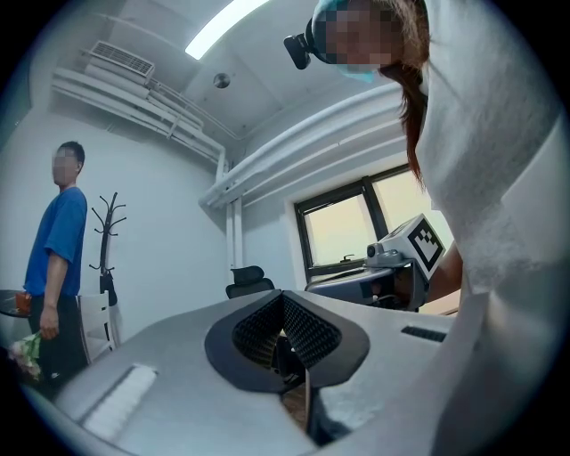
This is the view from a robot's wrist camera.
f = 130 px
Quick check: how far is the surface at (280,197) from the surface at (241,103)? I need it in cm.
167.0 cm
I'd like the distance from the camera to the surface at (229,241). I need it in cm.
173.7 cm
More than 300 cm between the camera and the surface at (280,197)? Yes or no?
no
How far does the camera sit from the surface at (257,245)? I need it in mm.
1745 mm
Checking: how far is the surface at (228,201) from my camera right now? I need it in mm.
1833 mm
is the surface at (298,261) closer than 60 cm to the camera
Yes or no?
no
